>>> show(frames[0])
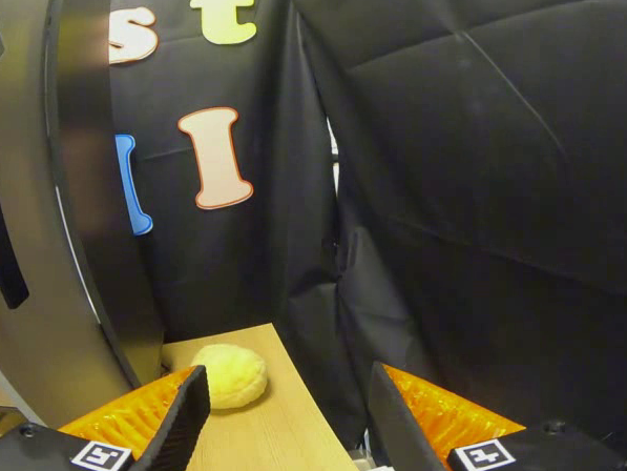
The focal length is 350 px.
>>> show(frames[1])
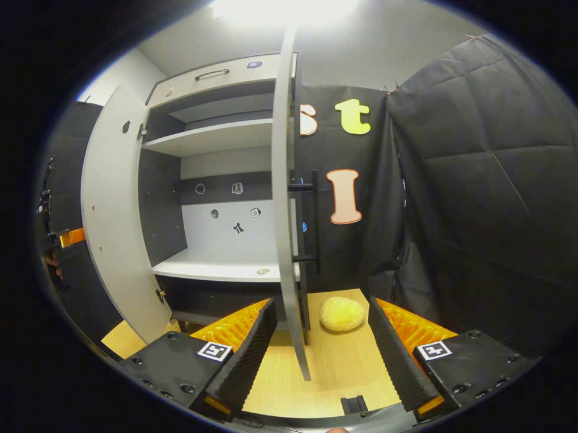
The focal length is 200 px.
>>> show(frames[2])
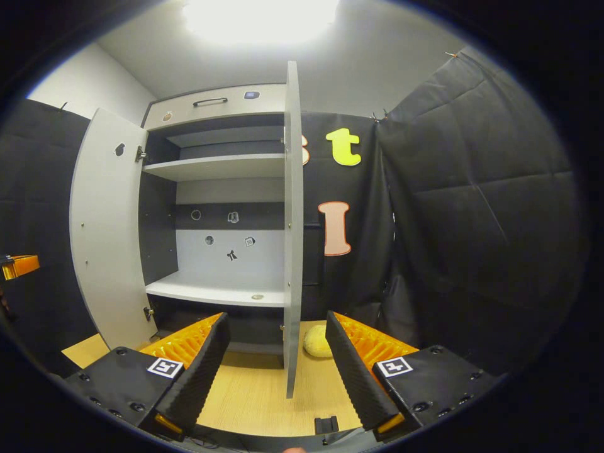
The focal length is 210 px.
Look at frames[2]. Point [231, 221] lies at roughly 0.73 m from the camera.
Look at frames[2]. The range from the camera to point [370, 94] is 0.95 m.
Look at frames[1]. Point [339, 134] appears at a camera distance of 0.90 m.
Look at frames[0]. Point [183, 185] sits 0.83 m from the camera.
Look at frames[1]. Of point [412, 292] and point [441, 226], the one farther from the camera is point [412, 292].
